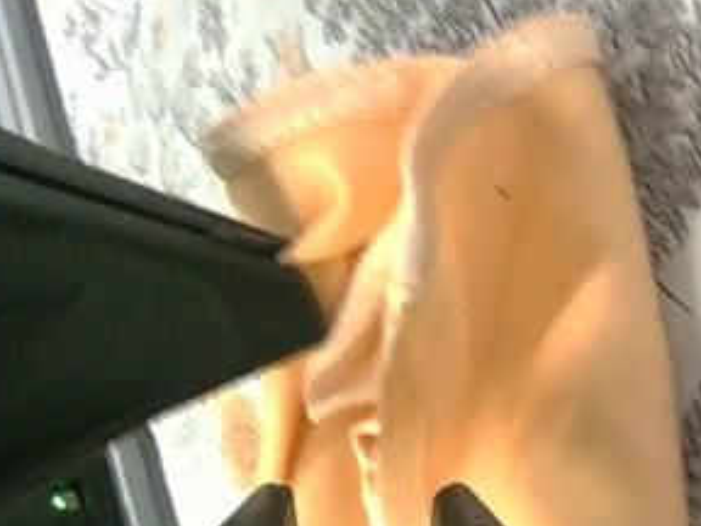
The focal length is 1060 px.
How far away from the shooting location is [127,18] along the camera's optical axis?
348 mm

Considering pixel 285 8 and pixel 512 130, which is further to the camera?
pixel 285 8

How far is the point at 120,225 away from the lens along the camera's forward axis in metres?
0.143

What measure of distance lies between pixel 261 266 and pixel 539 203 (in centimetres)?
4.0

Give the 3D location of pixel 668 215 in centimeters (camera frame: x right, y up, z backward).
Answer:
(4.6, 0.7, -15.3)

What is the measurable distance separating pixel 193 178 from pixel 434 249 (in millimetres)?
175

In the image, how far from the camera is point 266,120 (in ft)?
0.488

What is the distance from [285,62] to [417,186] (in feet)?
0.403

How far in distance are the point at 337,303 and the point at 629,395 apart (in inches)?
1.72

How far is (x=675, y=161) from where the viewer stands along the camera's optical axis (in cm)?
15.1

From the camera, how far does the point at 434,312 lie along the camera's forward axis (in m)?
0.143

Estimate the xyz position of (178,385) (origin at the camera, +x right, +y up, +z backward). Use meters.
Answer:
(-0.025, -0.018, -0.154)

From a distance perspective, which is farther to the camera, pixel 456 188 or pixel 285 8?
pixel 285 8

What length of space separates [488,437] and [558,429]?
1.1 centimetres

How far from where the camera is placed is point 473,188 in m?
0.144

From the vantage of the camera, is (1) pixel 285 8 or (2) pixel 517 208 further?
(1) pixel 285 8

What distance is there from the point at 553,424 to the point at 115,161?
0.251 m

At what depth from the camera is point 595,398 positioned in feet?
0.470

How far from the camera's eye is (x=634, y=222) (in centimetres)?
14.7

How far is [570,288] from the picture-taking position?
0.479 feet

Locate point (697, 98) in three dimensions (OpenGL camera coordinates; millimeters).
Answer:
(48, 22, -148)
